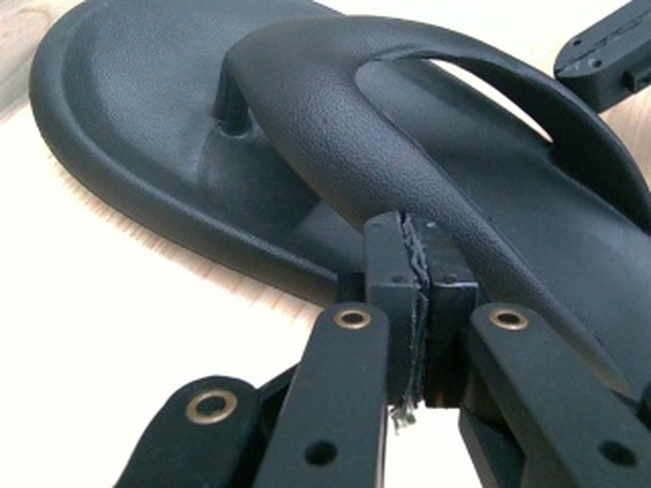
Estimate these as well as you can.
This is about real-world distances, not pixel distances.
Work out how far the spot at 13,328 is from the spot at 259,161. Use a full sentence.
The distance from the spot at 13,328 to the spot at 259,161 is 8.4 cm.

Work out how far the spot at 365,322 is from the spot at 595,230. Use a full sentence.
The distance from the spot at 365,322 to the spot at 595,230 is 15.2 cm.

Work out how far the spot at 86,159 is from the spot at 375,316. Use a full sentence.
The distance from the spot at 86,159 to the spot at 375,316 is 11.0 cm.

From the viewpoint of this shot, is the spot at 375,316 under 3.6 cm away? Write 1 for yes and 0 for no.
0

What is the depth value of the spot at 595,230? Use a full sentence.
From the viewpoint of this photo, the spot at 595,230 is 17.6 cm away.

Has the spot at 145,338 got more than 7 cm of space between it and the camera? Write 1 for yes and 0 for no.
1

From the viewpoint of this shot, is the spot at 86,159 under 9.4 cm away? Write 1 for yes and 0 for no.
0

